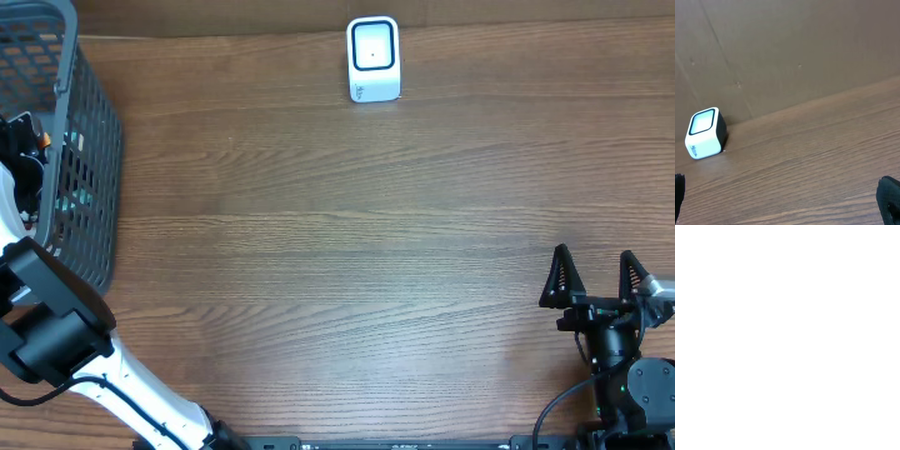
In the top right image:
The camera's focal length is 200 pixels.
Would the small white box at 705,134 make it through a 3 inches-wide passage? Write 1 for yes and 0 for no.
0
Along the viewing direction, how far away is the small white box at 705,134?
51.3 centimetres
